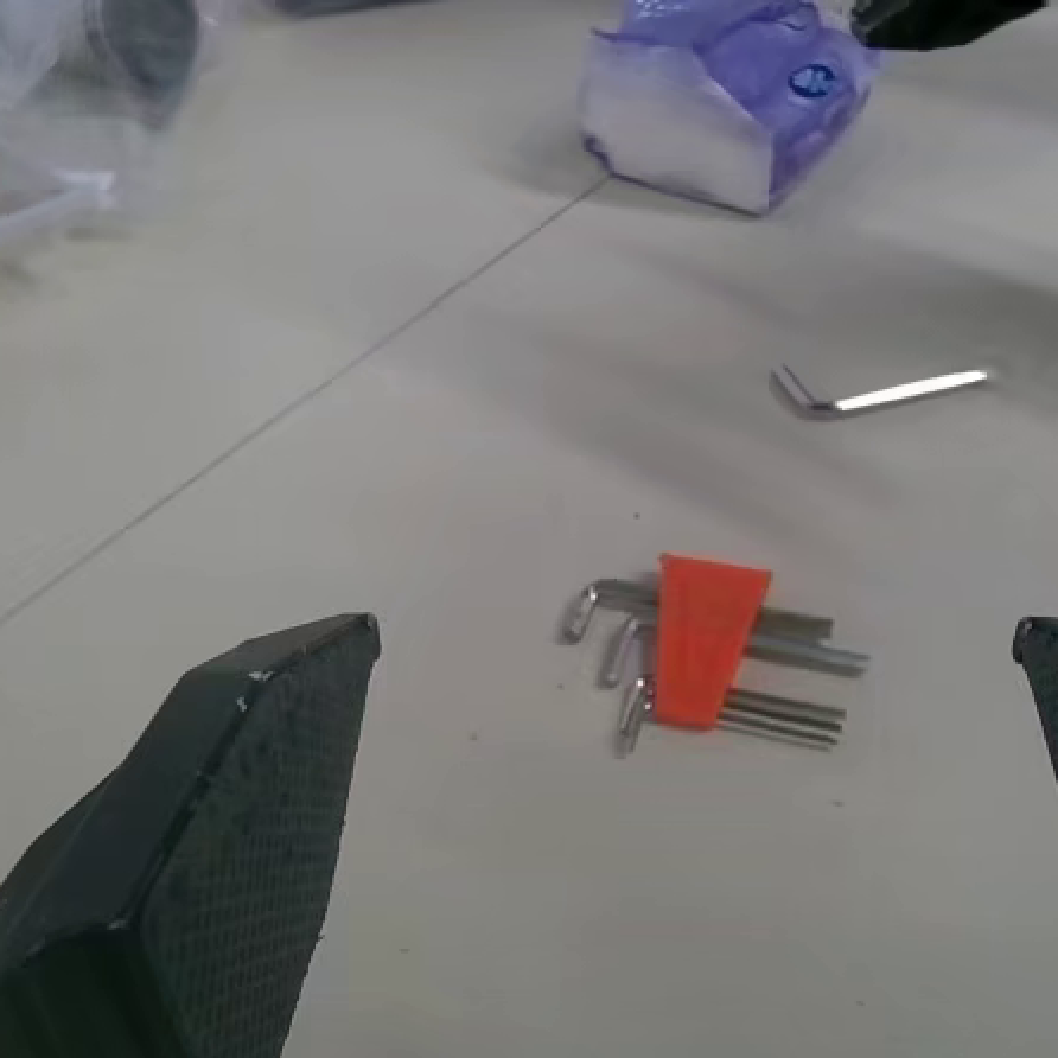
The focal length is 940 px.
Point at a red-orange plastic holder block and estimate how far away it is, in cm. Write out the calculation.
Location: (712, 598)
Edges: (657, 637), (744, 651)
Size in pixels = sqrt((744 - 657)**2 + (651 - 637)**2) = 88 px
Real size ~ 2.1 cm
Depth = focal length * real size / size in pixels = 940 * 2.1 / 88 = 22.4 cm
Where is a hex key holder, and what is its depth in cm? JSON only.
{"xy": [800, 402], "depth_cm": 29.9}
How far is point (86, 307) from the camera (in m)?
0.330
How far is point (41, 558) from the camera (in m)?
0.249
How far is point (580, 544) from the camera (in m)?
0.256
